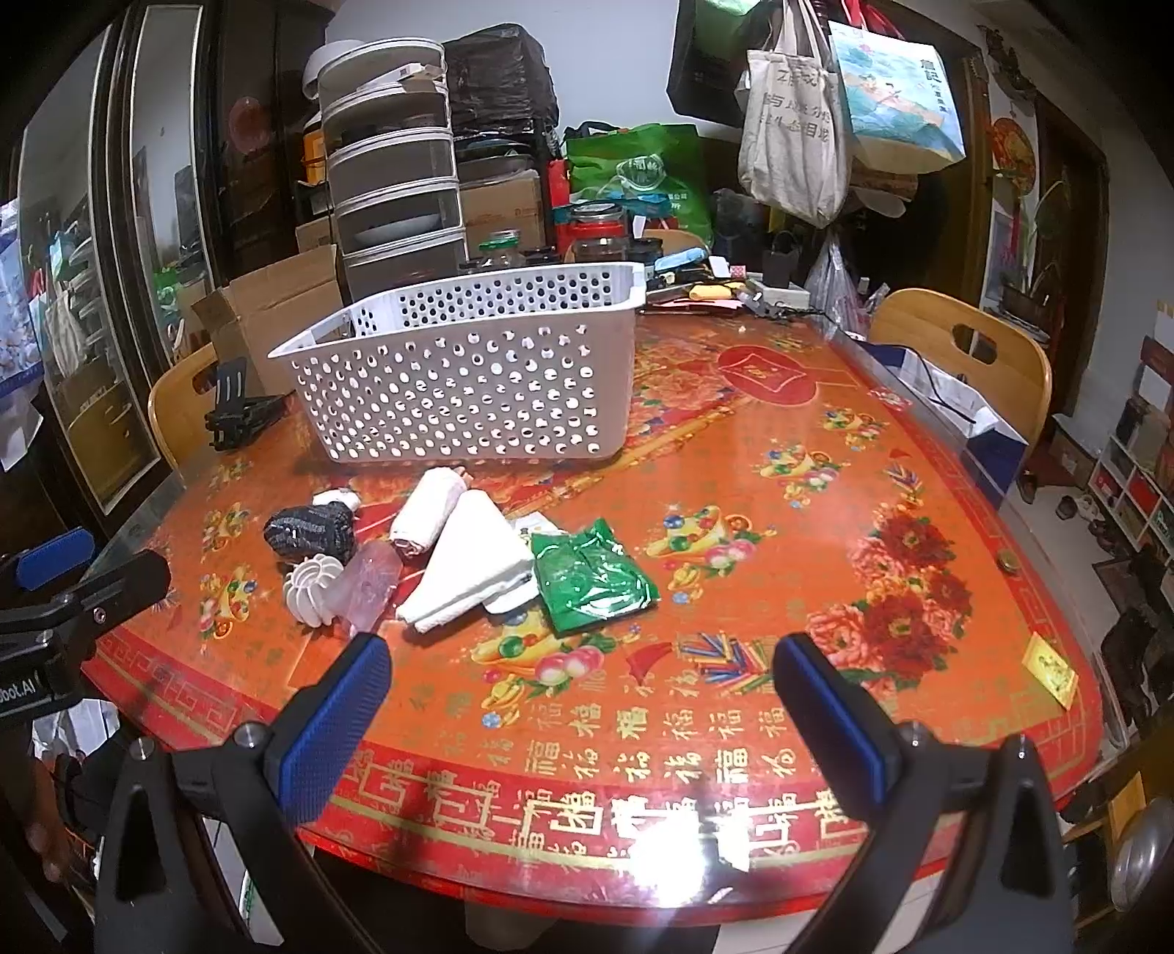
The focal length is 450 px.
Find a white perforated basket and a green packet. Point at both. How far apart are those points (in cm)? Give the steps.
White perforated basket: pixel (469, 375), depth ≈ 28.4 cm
Green packet: pixel (591, 580), depth ≈ 23.3 cm
Offset across the image ≈ 14.8 cm
Depth offset = 28.4 - 23.3 = 5.1 cm
Distance = √(offset across the image² + depth offset²) = √(14.8² + 5.1²) = 15.7 cm
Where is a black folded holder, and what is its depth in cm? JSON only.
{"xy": [238, 412], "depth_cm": 43.3}
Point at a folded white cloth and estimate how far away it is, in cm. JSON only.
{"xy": [469, 569], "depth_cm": 22.8}
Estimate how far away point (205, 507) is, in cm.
35.0
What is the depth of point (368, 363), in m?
0.283
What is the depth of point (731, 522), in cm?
28.1
